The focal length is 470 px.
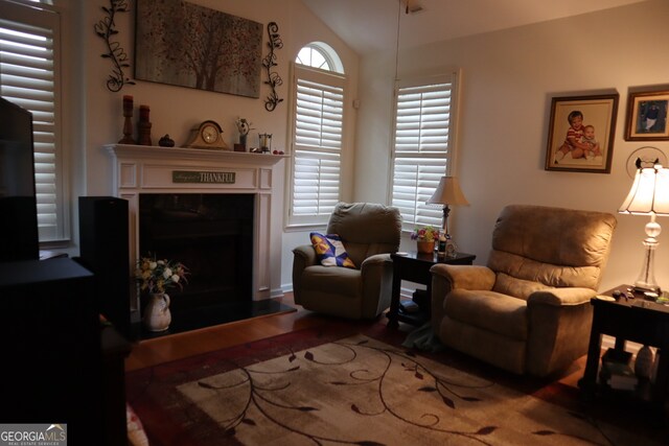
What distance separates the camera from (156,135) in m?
3.77

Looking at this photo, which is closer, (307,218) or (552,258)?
(552,258)

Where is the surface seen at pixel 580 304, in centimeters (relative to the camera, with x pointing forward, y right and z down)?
(296, 154, 51)

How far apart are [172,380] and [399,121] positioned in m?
3.31

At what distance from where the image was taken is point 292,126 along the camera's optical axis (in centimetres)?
475

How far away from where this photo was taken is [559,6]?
145 inches

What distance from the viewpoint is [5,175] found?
1.71 m

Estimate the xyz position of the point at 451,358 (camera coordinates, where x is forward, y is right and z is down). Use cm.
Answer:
(333, 82, 95)

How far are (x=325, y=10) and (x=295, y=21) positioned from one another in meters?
0.33

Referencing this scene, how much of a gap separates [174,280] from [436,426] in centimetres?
219

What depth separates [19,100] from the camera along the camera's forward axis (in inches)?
127

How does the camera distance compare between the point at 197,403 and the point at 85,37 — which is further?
the point at 85,37

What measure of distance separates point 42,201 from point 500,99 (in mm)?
3737

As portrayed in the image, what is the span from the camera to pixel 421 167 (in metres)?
4.73

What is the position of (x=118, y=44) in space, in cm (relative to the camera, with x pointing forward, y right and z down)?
(350, -159, -132)

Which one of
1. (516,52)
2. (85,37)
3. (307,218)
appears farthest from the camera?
(307,218)

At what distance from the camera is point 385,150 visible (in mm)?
5059

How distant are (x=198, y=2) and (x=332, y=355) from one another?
2990 mm

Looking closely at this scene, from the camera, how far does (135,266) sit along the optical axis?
3689mm

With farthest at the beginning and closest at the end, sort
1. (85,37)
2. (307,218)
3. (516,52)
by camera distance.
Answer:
1. (307,218)
2. (516,52)
3. (85,37)

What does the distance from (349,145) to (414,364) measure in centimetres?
282

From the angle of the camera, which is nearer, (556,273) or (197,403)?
(197,403)

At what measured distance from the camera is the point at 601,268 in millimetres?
3289
